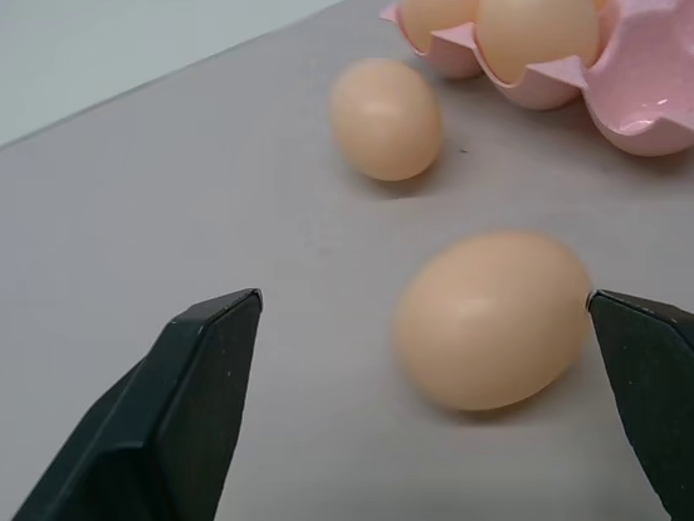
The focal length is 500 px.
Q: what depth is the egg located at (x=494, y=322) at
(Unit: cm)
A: 10.0
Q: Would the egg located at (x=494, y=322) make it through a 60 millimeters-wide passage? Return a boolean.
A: True
